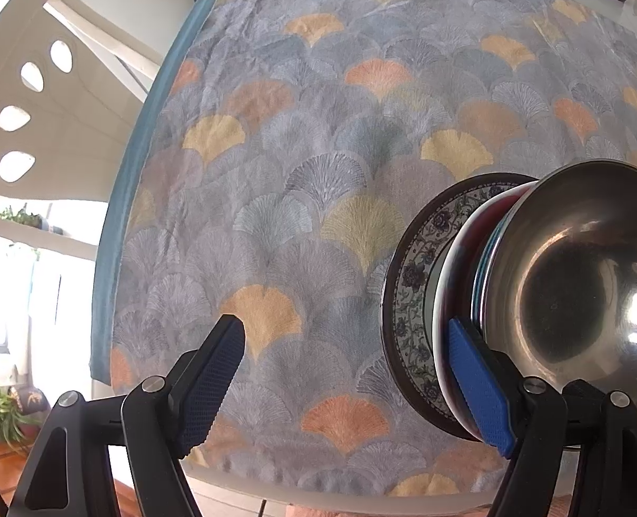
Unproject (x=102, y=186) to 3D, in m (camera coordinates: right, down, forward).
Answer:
(-0.315, -0.097, 0.386)

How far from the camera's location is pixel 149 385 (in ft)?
0.247

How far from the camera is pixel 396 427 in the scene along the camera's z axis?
18.9 centimetres

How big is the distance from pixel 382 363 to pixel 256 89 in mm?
228

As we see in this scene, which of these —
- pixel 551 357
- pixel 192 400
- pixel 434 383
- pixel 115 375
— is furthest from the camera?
pixel 115 375

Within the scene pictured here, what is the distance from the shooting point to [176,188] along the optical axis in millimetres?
228

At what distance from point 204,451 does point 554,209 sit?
0.865ft

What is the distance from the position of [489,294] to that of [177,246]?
0.201 m

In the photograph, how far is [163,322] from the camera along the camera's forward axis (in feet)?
0.694

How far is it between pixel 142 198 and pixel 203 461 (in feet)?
0.687

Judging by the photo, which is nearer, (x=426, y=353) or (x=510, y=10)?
(x=426, y=353)

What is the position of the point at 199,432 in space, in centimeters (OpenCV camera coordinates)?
(-3.3, 4.8, 7.7)

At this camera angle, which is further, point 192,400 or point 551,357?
point 551,357

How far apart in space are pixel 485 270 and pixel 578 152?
21.9 centimetres

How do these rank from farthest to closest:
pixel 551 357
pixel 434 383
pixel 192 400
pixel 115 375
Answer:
1. pixel 115 375
2. pixel 434 383
3. pixel 551 357
4. pixel 192 400

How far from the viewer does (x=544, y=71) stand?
8.63 inches

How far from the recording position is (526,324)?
0.130 m

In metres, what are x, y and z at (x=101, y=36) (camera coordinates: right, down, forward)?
(-0.345, -0.329, 0.324)

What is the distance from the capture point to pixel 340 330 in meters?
0.201

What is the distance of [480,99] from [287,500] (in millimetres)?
351

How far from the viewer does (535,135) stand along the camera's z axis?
0.211 metres

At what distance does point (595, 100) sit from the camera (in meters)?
0.209
